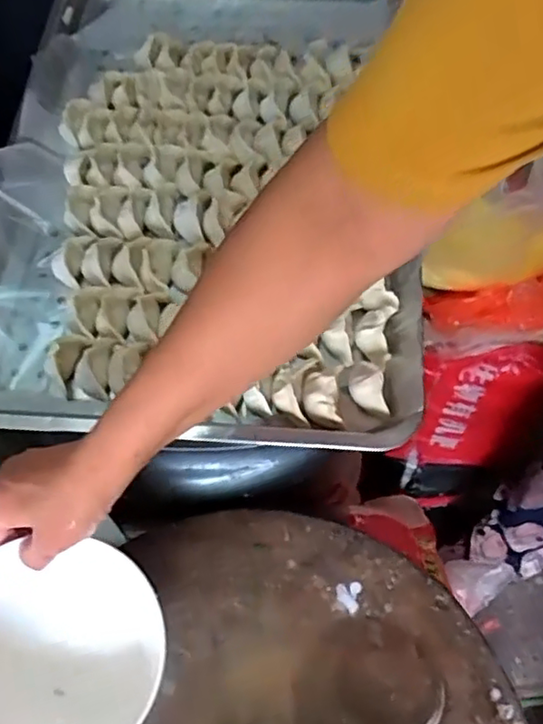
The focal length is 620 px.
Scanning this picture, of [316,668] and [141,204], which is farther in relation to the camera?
[141,204]

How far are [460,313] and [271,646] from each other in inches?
21.55

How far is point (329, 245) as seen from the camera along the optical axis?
334mm

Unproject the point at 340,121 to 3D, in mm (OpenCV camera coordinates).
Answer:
(32, -111, 305)

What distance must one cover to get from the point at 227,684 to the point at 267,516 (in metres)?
0.130

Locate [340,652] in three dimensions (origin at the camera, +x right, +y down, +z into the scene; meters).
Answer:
(0.052, 0.219, 0.451)

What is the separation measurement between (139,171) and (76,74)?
0.165 meters

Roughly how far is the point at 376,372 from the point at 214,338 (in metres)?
0.167

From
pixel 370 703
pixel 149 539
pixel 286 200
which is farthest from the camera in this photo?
pixel 149 539

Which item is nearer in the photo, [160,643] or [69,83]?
[160,643]

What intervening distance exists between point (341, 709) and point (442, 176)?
36.7cm

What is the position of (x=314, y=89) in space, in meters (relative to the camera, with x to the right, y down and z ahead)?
(0.042, -0.268, 0.652)

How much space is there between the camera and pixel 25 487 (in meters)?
0.375

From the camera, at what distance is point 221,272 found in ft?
1.178

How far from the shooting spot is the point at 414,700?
433 millimetres

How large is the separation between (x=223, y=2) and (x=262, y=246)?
21.40 inches

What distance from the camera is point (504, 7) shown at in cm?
23.6

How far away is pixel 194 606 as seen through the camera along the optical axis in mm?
462

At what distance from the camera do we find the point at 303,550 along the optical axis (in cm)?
48.5

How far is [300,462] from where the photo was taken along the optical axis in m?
0.512

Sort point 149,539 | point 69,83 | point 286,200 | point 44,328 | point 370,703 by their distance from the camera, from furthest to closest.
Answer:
point 69,83
point 44,328
point 149,539
point 370,703
point 286,200

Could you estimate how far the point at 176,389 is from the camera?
365mm
